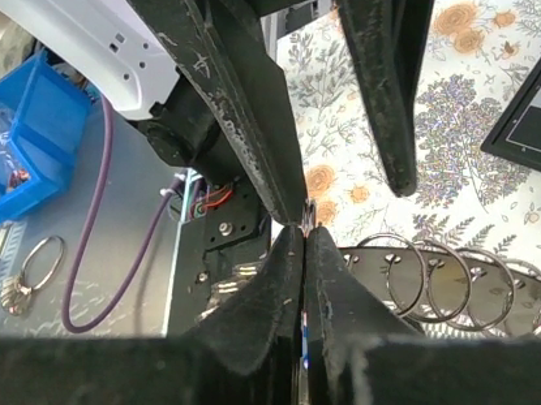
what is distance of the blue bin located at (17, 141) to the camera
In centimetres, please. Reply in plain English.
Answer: The distance from the camera to the blue bin located at (17, 141) is 80.6 cm.
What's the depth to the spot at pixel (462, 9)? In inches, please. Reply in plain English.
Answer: The estimated depth of the spot at pixel (462, 9) from the camera is 22.0 in.
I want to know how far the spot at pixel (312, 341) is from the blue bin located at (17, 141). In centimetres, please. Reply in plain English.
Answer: Measured in 3D, the distance from the spot at pixel (312, 341) to the blue bin located at (17, 141) is 81.8 cm.
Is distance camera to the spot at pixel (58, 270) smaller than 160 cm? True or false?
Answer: true
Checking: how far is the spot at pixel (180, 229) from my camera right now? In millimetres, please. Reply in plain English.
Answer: The spot at pixel (180, 229) is at a depth of 652 mm.
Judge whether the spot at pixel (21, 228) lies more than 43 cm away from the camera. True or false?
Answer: true
